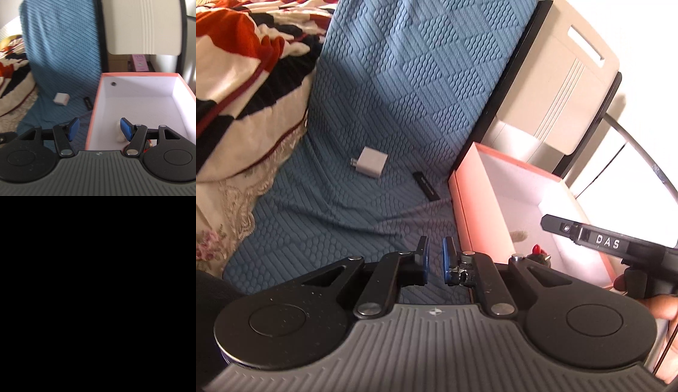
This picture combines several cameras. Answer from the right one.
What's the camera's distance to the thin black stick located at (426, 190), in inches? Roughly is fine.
About 19 in from the camera.
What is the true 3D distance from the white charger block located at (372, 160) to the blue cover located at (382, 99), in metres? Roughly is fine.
Close to 0.12 m.
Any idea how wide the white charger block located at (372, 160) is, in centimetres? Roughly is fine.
Somewhere near 6 cm.
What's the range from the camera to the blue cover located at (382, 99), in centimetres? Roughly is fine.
Depth: 41 cm.
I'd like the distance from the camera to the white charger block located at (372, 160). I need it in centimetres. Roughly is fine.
It's about 44 cm away.
